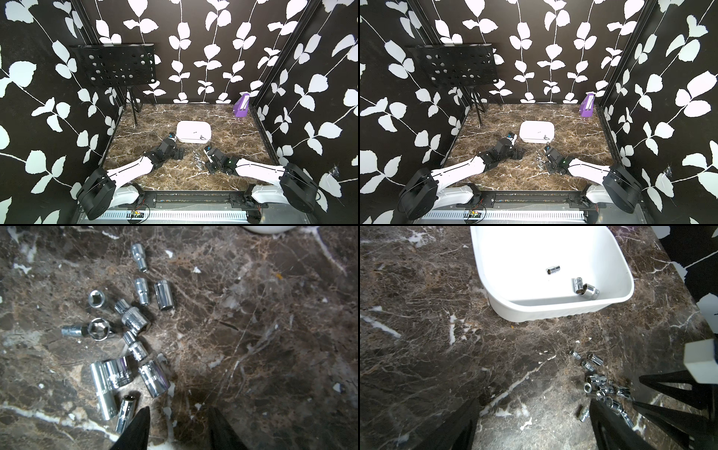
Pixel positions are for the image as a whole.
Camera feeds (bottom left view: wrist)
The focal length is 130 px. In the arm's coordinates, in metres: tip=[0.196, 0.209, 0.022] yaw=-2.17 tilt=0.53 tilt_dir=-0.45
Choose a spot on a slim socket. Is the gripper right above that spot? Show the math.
Slim socket: pixel (124, 414)
Where the gripper would land: (179, 404)
Offset right in the picture ≈ -0.043 m
Offset up in the picture ≈ -0.004 m
Picture right, in the arm's axes = (cos(yaw), sin(yaw)) = (cos(-2.17), sin(-2.17)) = (-0.564, -0.826)
Picture up, in the arm's axes = (-sin(yaw), cos(yaw)) = (0.826, -0.564)
Move = offset right × picture right + offset up × picture up = -0.043 × (-0.564, -0.826) + (-0.004) × (0.826, -0.564) = (0.021, 0.038) m
New position = tip + move = (0.196, 0.209) + (0.021, 0.038) = (0.217, 0.247) m
Length of the move = √(0.021² + 0.038²) = 0.043 m
Lined up (within 0.02 m)? 0.043 ≥ 0.02, so no
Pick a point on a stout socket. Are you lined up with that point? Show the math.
Stout socket: pixel (154, 379)
Where the gripper would land: (179, 404)
Offset right in the picture ≈ -0.018 m
Offset up in the picture ≈ 0.023 m
Picture right, in the arm's axes = (cos(yaw), sin(yaw)) = (cos(-2.17), sin(-2.17)) = (-0.564, -0.826)
Picture up, in the arm's axes = (-sin(yaw), cos(yaw)) = (0.826, -0.564)
Move = offset right × picture right + offset up × picture up = -0.018 × (-0.564, -0.826) + 0.023 × (0.826, -0.564) = (0.029, 0.002) m
New position = tip + move = (0.196, 0.209) + (0.029, 0.002) = (0.225, 0.211) m
Length of the move = √(0.029² + 0.002²) = 0.029 m
Lined up (within 0.02 m)? 0.029 ≥ 0.02, so no
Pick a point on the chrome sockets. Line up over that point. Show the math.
Chrome sockets: pixel (135, 320)
Where the gripper would land: (179, 404)
Offset right in the picture ≈ -0.033 m
Offset up in the picture ≈ 0.065 m
Picture right, in the arm's axes = (cos(yaw), sin(yaw)) = (cos(-2.17), sin(-2.17)) = (-0.564, -0.826)
Picture up, in the arm's axes = (-sin(yaw), cos(yaw)) = (0.826, -0.564)
Move = offset right × picture right + offset up × picture up = -0.033 × (-0.564, -0.826) + 0.065 × (0.826, -0.564) = (0.072, -0.009) m
New position = tip + move = (0.196, 0.209) + (0.072, -0.009) = (0.268, 0.200) m
Length of the move = √(0.072² + (-0.009)²) = 0.073 m
Lined up before moving (within 0.02 m)? 0.073 ≥ 0.02, so no
